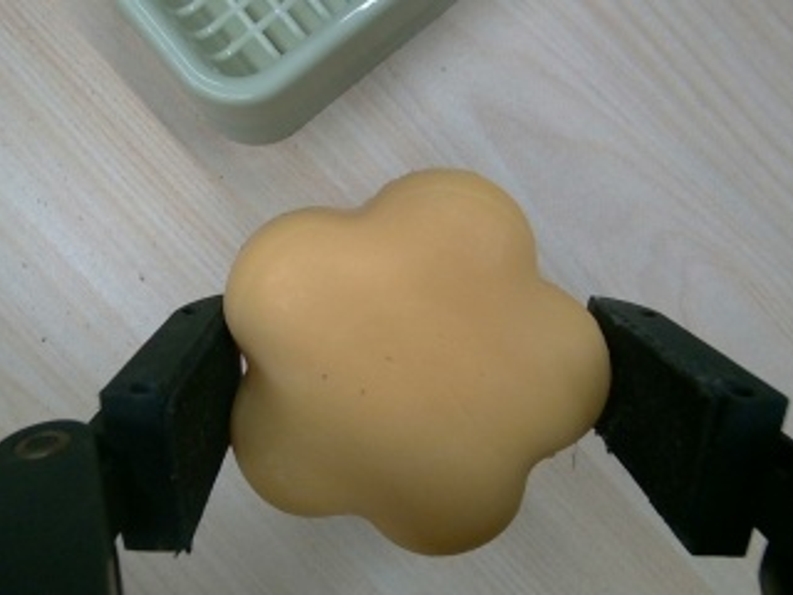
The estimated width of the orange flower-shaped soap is 5.8 centimeters.
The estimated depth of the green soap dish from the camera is 16.2 centimeters.
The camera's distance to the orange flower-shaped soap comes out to 7.7 centimeters.
